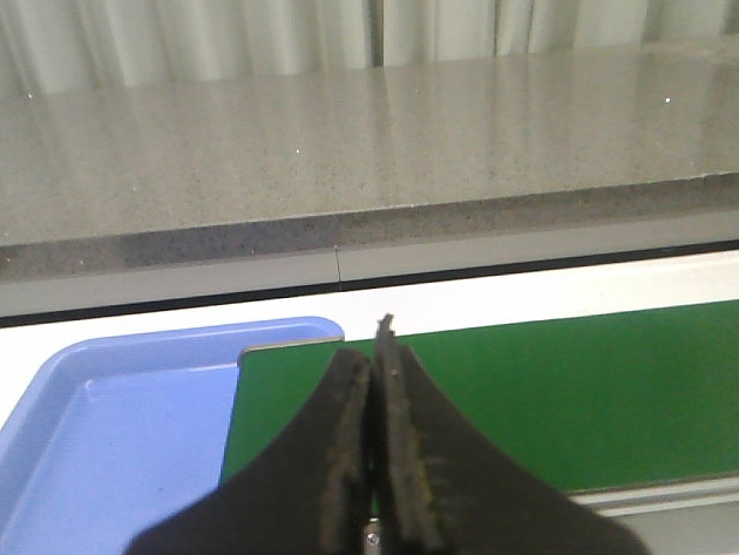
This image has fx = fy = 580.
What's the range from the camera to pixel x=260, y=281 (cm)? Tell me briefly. 60.8 cm, roughly.
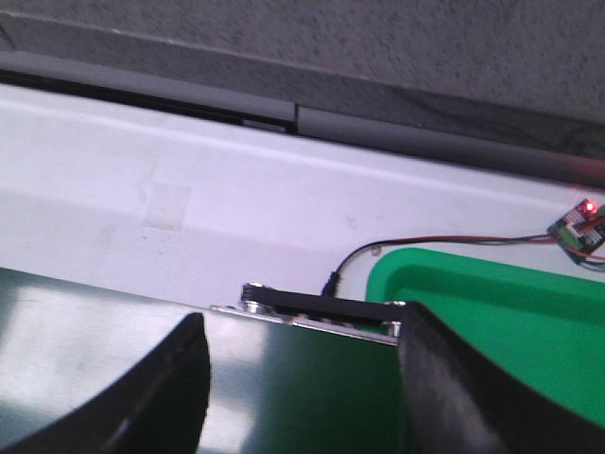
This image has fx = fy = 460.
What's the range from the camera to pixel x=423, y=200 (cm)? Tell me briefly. 38.3 cm, roughly.
